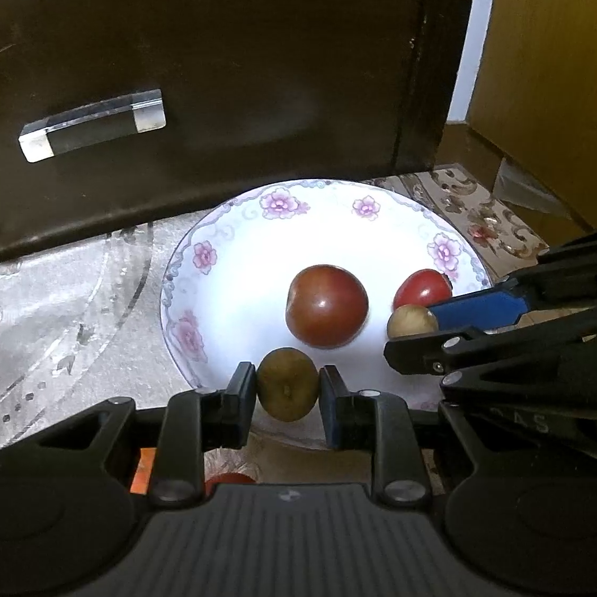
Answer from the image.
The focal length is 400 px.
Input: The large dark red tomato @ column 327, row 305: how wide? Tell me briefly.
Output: Approximately 4.2cm.
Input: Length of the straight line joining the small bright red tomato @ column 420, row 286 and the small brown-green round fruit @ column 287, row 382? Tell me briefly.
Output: Just about 10.2cm.
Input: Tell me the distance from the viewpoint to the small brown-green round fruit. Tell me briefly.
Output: 14.1cm or so.
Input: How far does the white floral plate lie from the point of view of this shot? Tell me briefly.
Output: Close to 23.8cm.
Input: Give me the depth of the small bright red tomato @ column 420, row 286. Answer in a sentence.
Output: It's 20.4cm away.
